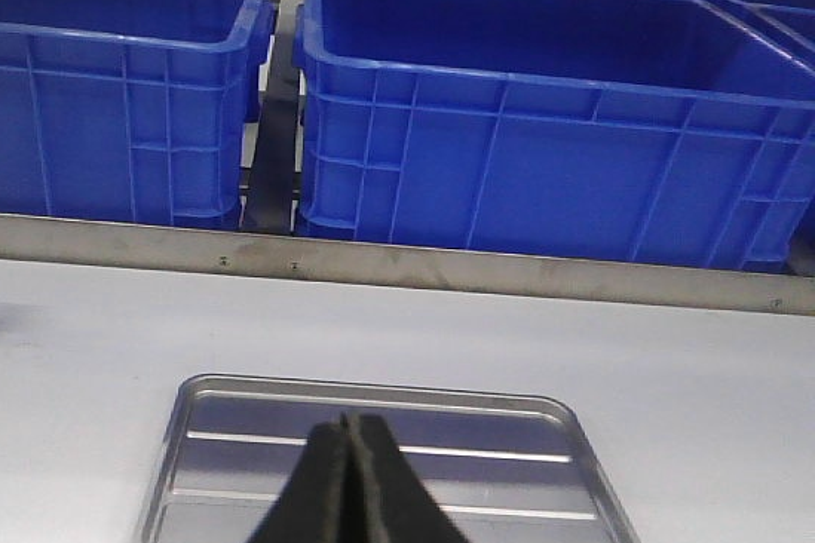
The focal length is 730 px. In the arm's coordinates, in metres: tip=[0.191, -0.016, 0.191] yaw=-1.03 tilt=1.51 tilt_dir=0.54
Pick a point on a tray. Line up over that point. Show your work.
Tray: pixel (235, 524)
Spot straight below the gripper: below the picture
Gap right in the picture ≈ -0.041 m
Gap up in the picture ≈ 0.177 m
Picture right, in the arm's axes = (cos(yaw), sin(yaw)) = (cos(-1.03), sin(-1.03)) = (0.515, -0.857)
Picture up, in the arm's axes = (-sin(yaw), cos(yaw)) = (0.857, 0.515)
Move = gap right × picture right + gap up × picture up = -0.041 × (0.515, -0.857) + 0.177 × (0.857, 0.515) = (0.131, 0.126) m
Target = tip + move = (0.191, -0.016) + (0.131, 0.126) = (0.322, 0.110) m
Length of the move = √(0.131² + 0.126²) = 0.182 m
Lined up before moving (within 0.02 m)? 0.182 ≥ 0.02, so no
